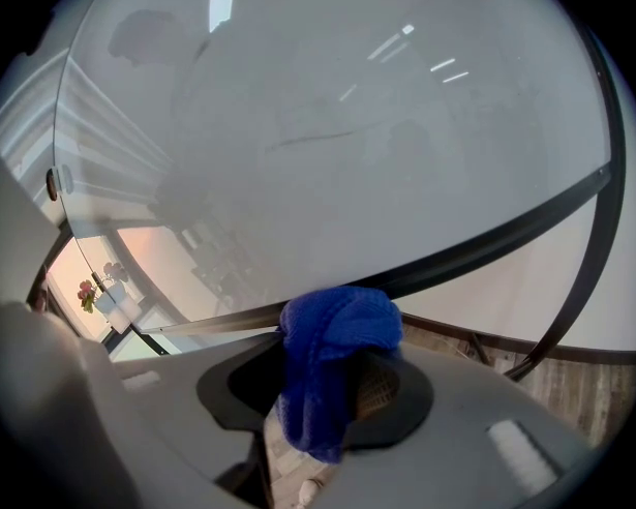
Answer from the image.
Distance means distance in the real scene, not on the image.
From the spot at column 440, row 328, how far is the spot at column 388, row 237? 93.5 cm.
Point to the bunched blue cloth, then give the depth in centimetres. column 330, row 346, 7.9 cm
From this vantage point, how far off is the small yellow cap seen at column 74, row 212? I can't tell, because I don't see any small yellow cap.
